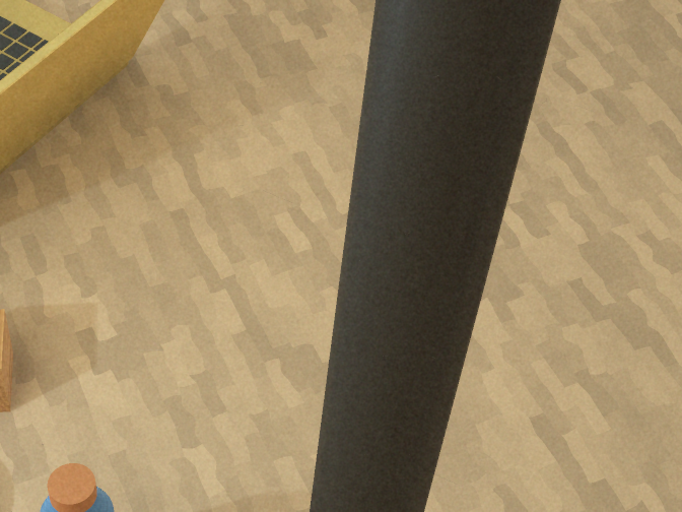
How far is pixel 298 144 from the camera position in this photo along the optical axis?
1.270 metres

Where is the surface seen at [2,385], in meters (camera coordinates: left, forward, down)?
(0.249, 1.044, 0.095)

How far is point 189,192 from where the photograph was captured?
1226mm

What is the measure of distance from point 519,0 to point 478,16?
0.012 m

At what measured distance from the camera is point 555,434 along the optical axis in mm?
1085

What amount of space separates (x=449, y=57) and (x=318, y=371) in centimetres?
72.2

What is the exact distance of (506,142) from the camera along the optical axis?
1.449 ft

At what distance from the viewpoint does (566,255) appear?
1.202 meters

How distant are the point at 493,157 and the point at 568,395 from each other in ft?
2.271

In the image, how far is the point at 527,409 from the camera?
1098mm

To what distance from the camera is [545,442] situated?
1079 mm

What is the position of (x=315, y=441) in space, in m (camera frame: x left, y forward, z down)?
(0.019, 1.068, 0.139)

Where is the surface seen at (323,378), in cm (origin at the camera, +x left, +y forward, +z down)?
(1.4, 110.6, 9.5)

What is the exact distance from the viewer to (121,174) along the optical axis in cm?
123.5

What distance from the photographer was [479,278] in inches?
19.82

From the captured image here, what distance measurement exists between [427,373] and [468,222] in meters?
0.090
